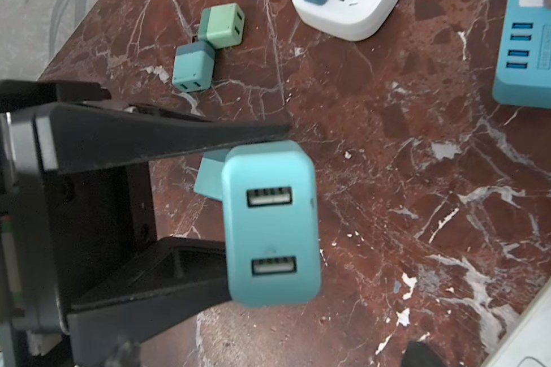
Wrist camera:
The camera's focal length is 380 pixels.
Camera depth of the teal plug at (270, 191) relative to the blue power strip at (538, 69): closer.
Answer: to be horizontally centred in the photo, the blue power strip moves left.
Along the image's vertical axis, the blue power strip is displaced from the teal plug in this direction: up.
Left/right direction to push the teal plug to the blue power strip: right.
